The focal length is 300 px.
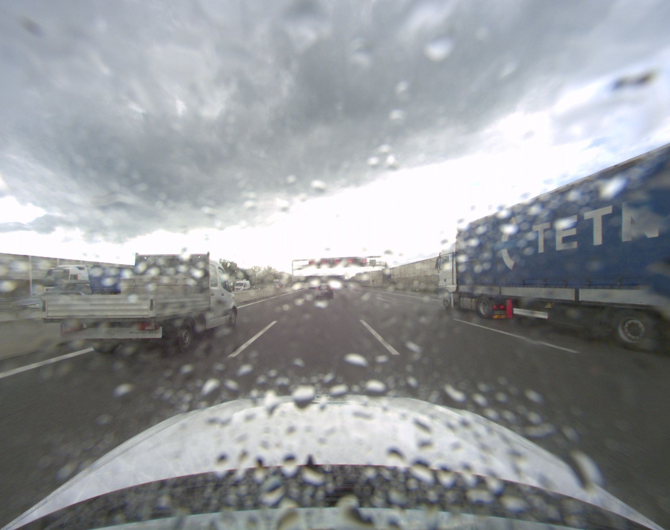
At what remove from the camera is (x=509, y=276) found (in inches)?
429

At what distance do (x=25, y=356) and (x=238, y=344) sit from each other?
162 inches

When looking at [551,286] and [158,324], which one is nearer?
[158,324]

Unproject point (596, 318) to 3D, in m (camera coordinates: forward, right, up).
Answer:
(7.61, 6.21, -1.28)

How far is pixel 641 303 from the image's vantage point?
6.55 metres

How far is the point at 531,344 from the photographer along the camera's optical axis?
7.39m

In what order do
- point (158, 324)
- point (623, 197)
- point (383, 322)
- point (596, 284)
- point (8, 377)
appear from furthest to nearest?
point (383, 322), point (596, 284), point (623, 197), point (158, 324), point (8, 377)

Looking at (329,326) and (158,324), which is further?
(329,326)

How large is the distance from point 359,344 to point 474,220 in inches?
343

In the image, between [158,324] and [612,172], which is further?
[612,172]

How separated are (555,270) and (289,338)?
7.63m

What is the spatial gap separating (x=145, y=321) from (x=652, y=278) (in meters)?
9.61

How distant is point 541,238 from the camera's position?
31.0ft

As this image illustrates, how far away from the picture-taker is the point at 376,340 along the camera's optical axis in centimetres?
799

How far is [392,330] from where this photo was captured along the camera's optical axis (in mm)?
9569

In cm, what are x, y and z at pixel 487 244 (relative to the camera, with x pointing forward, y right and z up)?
(1237, 591, 77)

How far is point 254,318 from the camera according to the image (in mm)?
13306

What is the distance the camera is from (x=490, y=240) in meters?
12.1

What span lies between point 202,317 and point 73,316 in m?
4.12

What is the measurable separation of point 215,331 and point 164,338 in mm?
2252

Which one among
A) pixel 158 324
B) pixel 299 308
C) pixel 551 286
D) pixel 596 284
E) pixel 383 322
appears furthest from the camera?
pixel 299 308

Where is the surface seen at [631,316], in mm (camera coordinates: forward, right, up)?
(6762, 6220, -1088)

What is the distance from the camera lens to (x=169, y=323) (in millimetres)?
6374
